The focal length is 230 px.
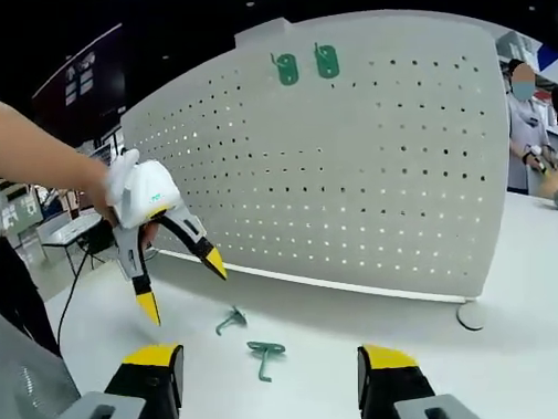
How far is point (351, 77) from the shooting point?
23.4 cm

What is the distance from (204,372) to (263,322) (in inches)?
4.16

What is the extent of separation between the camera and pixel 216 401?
0.561 feet

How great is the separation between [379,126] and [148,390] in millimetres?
294

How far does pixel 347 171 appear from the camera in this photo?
27.7cm

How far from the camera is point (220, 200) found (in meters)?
0.388

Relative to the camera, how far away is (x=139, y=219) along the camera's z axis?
20.9cm

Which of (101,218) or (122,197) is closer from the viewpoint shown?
(122,197)

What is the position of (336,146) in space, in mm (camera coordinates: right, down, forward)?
(70, -78, 273)

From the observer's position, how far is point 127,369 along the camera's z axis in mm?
60

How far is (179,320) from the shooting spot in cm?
30.1

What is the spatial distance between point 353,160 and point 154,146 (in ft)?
1.266

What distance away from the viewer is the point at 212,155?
1.191 feet

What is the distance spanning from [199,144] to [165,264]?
293 mm

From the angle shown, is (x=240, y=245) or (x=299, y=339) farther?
(x=240, y=245)

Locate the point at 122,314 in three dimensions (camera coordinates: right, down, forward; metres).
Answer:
(-0.279, 0.179, 0.315)

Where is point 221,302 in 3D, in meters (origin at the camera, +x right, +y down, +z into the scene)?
(-0.090, 0.145, 0.339)

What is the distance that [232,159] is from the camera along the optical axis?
348mm

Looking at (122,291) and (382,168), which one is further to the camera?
(122,291)

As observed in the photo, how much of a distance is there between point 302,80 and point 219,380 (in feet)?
1.199

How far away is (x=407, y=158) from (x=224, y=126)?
256 millimetres

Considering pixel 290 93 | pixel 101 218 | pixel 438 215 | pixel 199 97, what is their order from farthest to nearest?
pixel 101 218
pixel 199 97
pixel 290 93
pixel 438 215

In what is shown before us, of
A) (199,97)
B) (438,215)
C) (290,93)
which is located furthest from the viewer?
(199,97)
